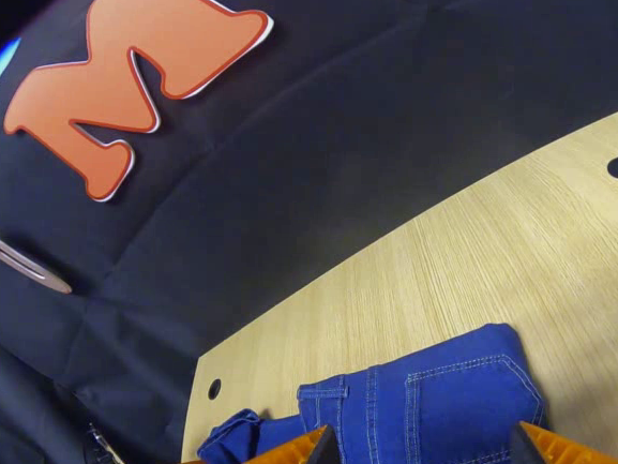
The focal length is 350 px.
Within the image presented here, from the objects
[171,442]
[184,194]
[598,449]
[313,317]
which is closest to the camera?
[598,449]

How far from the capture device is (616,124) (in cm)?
33.1

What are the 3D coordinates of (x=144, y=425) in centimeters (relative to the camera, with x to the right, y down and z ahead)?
(-55.3, 58.7, 78.4)

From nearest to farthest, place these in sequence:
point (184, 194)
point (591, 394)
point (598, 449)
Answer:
point (598, 449) → point (591, 394) → point (184, 194)

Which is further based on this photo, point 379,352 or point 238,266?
point 238,266

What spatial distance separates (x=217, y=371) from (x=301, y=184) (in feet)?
1.65

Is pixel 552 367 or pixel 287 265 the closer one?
pixel 552 367

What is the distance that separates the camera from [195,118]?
379 millimetres

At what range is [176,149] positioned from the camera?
40.6cm

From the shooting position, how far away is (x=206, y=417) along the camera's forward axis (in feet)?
2.05

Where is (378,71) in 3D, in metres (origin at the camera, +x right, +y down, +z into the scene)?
(0.063, -0.213, 0.351)

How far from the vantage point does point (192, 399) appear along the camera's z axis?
28.45 inches

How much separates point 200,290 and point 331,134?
0.39 metres

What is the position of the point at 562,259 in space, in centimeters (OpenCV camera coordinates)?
(25.3, 2.4, 27.5)

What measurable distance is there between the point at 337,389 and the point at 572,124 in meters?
0.52

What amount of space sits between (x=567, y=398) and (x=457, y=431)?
96mm

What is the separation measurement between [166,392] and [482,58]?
104.2 centimetres

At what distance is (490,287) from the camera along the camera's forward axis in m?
0.32

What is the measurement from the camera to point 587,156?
33.7 centimetres

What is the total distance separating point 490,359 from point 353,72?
0.36 m

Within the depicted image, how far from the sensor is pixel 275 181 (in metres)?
0.46

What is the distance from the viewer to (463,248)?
1.289ft

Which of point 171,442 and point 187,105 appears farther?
point 171,442
